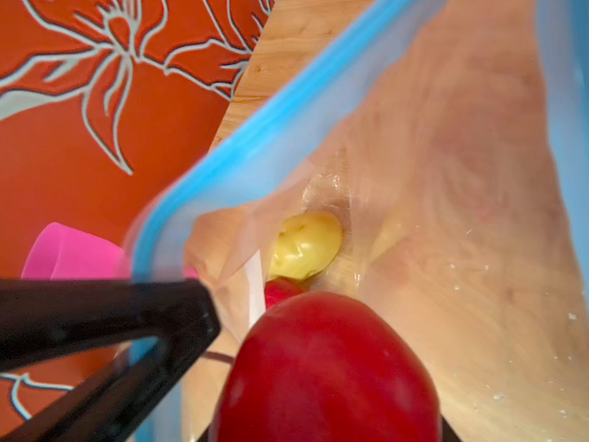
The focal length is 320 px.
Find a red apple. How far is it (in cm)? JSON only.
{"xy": [323, 410], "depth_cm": 6.3}
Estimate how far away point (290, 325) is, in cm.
7.5
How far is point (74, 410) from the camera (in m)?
0.081
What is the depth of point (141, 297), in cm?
7.6
